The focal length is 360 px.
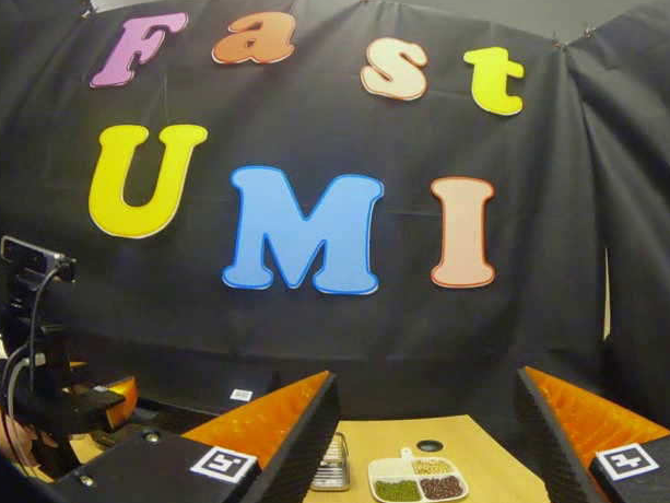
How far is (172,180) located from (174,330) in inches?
15.02

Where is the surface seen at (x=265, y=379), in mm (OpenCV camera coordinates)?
(-136, 257, 585)

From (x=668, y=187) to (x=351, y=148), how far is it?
0.80 m

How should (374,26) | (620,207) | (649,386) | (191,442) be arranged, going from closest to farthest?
(191,442)
(649,386)
(620,207)
(374,26)

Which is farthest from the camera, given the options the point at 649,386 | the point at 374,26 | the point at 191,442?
the point at 374,26

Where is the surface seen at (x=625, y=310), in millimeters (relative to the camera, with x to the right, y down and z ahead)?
(697, 184, 634)

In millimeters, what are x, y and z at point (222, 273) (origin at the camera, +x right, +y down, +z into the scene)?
(-252, 57, 750)

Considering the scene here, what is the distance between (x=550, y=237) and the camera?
784 mm

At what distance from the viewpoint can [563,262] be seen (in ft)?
2.52

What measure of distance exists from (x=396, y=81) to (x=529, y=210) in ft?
1.79

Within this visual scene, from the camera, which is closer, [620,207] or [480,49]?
[620,207]

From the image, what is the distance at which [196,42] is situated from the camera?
813 mm

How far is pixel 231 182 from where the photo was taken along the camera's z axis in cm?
77.2

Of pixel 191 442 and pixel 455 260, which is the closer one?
pixel 191 442

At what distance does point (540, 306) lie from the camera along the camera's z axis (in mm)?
765

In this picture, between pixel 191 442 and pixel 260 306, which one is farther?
pixel 260 306

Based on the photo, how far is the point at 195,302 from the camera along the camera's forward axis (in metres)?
0.74

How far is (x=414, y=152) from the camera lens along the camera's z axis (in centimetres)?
81.8

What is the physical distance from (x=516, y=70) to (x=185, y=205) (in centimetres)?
108.7

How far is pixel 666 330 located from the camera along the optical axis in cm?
49.6

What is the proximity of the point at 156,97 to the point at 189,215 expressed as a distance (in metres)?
0.40

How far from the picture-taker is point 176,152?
76.7cm

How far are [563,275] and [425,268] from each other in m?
0.38
